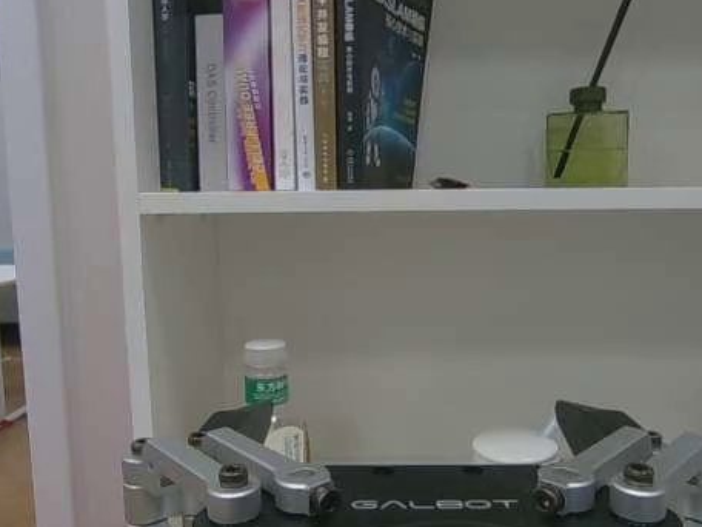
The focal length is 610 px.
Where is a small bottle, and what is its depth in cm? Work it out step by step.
Position in the image: (595, 161)
Opposite edges: (546, 135), (626, 137)
Apparent size = sqrt((626 - 546)^2 + (137 - 135)^2) = 80 px
Physical size ≈ 8.7 cm
Distance = focal length * physical size / apparent size = 610 * 8.7 / 80 = 66.3 cm
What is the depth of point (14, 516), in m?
2.145
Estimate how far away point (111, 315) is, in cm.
78.3
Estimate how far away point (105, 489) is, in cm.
81.3
